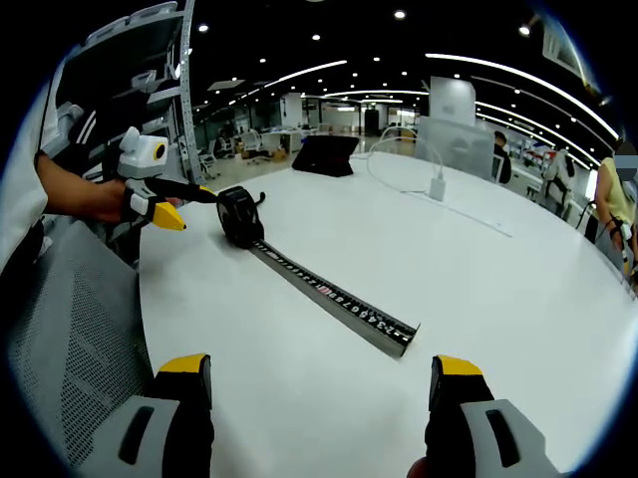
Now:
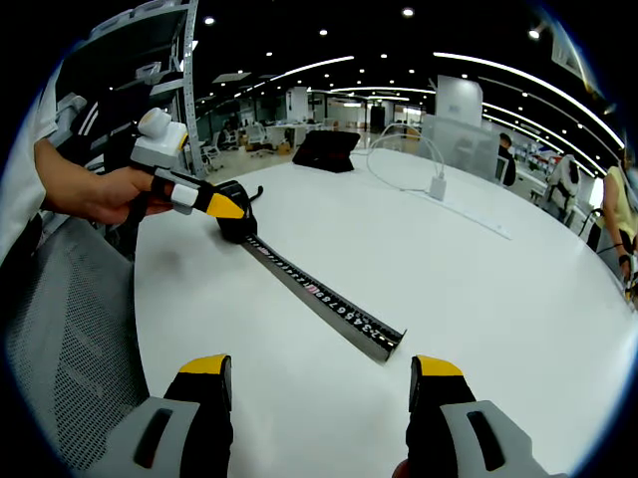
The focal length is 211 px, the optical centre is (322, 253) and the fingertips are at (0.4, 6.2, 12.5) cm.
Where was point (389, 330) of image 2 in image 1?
[403, 326]
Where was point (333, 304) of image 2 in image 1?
[346, 303]
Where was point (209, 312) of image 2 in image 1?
[220, 316]
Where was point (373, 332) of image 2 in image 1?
[387, 328]
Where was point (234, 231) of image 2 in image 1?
[241, 236]
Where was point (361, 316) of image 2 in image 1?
[375, 314]
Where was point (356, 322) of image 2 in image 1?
[370, 319]
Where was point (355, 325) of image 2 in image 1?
[370, 322]
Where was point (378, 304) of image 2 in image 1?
[389, 302]
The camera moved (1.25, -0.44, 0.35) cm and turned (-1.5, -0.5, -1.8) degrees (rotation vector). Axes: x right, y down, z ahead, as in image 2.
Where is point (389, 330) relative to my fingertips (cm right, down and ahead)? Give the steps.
In image 1: (403, 326)
Lens distortion: too large to triangulate
Estimated depth ~ 16.6 cm
Right of the camera ~ 5.7 cm
Down from the camera ~ 6.6 cm
Offset = (right, down, depth) - fingertips = (5.7, 6.6, 16.6) - (0.4, 6.2, 12.5) = (5.3, 0.4, 4.1) cm
Between the fingers? no
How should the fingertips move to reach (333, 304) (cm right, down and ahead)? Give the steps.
In image 1: (346, 303)
Lens distortion: small
Corrected for the turn = (346, 303) rotated by (1.5, 0.5, 1.8) degrees = (346, 298)
Disparity in x = 346 - 333 = 13 px
Pixels from centre = 346 - 322 = 24 px
Depth = (focal length * move right - pixels from centre * move ahead) / disparity = (211 * 1.25 - 24 * 0.35) / 13 = (263.75 - 8.4) / 13 = 255.35 / 13 = 19.6 cm
Right of the camera = (x - centre x) * depth / focal length = (333 - 322) * 19.6 / 211 = 1.0 cm
Down from the camera = (y - centre y) * depth / focal length = (304 - 253) * 19.6 / 211 = 4.7 cm
Offset = (right, down, depth) - fingertips = (1.0, 4.7, 19.6) - (0.4, 6.2, 12.5) = (0.6, -1.5, 7.1) cm
Between the fingers? no
